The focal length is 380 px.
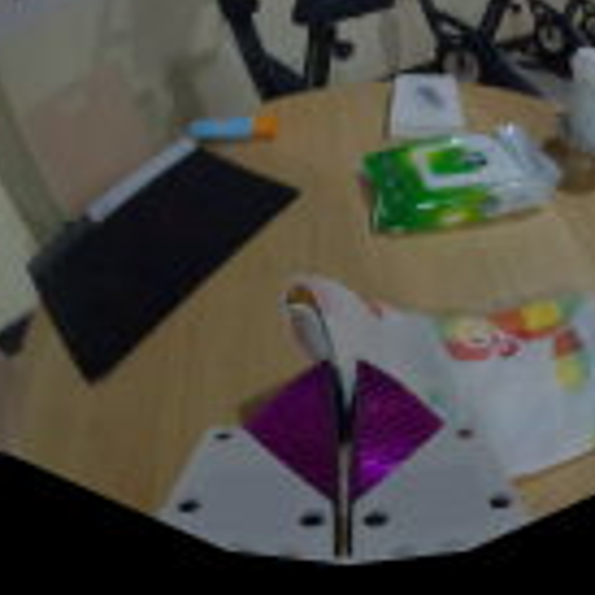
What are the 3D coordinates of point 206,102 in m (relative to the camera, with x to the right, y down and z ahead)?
(-0.509, -0.992, 1.768)

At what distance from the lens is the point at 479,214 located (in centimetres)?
35.2

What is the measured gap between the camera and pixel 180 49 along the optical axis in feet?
4.924

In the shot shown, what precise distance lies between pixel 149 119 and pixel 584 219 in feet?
6.255

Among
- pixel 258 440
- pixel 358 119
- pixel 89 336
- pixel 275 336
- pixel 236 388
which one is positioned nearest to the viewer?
pixel 258 440

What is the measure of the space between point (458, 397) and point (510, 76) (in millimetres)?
1845

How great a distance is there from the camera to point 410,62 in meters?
2.223

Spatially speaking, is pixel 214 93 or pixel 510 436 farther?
pixel 214 93

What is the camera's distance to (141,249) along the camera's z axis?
41.1 cm

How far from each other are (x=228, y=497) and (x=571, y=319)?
0.302 meters

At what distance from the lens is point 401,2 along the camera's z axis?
1.839 metres

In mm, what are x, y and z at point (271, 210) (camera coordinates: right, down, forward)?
(-30, -97, 422)

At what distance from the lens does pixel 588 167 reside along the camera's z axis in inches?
14.13

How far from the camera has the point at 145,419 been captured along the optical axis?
11.56 inches

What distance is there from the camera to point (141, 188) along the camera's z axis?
479 millimetres

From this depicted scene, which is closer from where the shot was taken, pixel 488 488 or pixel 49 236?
pixel 488 488

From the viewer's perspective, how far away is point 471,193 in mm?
341

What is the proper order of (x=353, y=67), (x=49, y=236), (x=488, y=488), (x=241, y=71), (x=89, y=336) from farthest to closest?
(x=353, y=67) > (x=241, y=71) > (x=49, y=236) > (x=89, y=336) > (x=488, y=488)

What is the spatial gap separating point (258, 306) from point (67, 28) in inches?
67.38

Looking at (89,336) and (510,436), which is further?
(89,336)

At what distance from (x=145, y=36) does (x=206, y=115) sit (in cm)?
56.4

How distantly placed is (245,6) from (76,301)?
4.140 feet

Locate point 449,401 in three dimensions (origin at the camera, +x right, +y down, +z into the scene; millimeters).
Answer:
(103, 78, 247)
